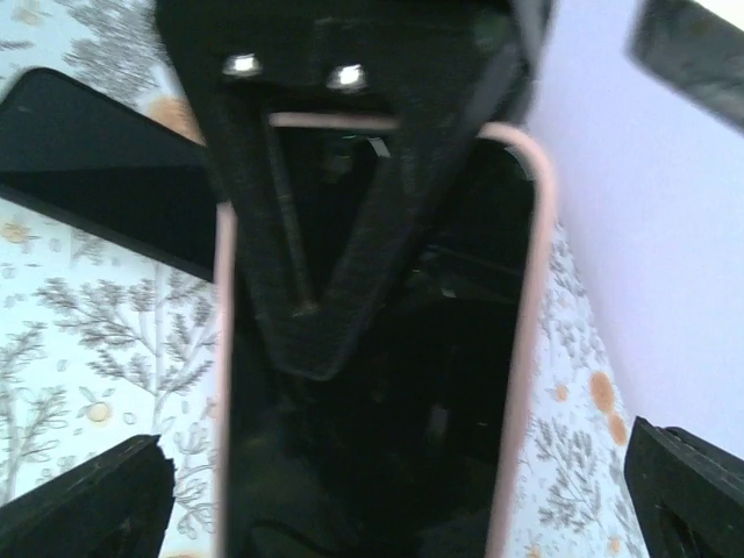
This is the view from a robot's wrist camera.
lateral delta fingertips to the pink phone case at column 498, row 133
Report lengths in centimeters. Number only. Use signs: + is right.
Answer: +1.6
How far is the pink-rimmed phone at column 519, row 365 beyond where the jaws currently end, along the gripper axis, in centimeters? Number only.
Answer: 1.3
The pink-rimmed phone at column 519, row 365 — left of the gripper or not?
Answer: No.
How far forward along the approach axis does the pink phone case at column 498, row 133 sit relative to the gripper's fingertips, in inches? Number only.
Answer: 1.0
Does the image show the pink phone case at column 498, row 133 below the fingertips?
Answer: No.
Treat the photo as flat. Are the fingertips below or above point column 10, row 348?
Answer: Below.
